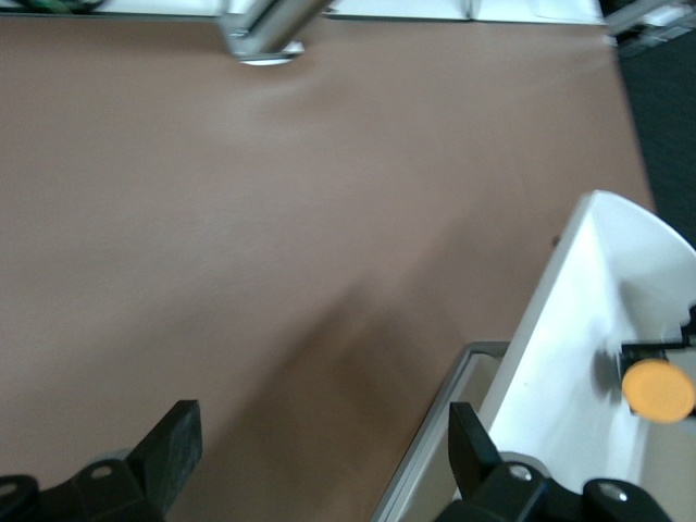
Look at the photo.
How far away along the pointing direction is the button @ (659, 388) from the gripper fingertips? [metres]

0.145 m

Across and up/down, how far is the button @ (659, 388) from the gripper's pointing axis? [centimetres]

24.0 cm to the right, then 4.2 cm down

